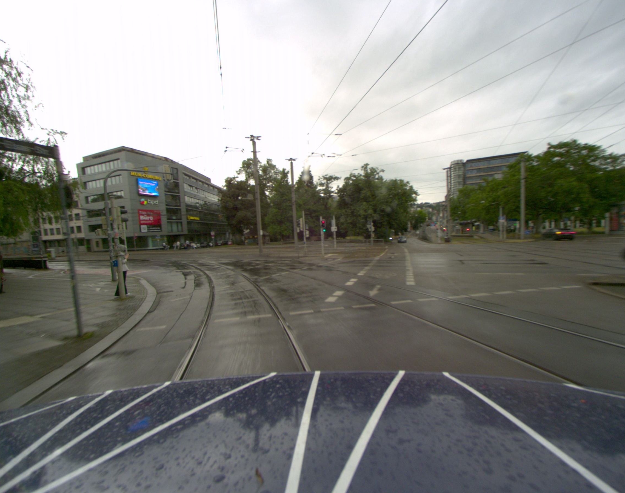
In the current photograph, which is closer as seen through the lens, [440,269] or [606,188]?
[440,269]

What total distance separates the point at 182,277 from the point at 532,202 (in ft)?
181

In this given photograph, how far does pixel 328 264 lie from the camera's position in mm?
16056

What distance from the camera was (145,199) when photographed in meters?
50.6

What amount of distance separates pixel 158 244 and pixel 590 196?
238 ft

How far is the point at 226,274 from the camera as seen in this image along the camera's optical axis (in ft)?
45.2

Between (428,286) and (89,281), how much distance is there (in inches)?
660

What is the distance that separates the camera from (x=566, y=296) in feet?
19.8

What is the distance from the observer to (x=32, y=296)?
9938 millimetres

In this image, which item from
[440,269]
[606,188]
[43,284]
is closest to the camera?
[440,269]

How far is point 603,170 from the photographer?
33.9 m

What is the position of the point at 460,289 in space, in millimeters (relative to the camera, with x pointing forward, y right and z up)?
(7384, 4452, -1284)

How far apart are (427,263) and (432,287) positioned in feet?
22.8

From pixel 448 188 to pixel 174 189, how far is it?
180 ft

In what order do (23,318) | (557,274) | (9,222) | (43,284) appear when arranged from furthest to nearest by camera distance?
(9,222), (43,284), (557,274), (23,318)

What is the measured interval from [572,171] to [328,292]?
5027cm

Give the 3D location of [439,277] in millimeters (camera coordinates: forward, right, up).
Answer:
(9670, 4982, -1208)

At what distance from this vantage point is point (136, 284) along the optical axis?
38.5 feet

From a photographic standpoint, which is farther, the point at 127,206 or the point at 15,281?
the point at 127,206

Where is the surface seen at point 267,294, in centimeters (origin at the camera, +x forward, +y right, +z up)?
(816, -145, -156)

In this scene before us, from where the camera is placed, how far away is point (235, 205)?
156ft

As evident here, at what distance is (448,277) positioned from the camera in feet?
31.2

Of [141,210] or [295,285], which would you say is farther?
[141,210]
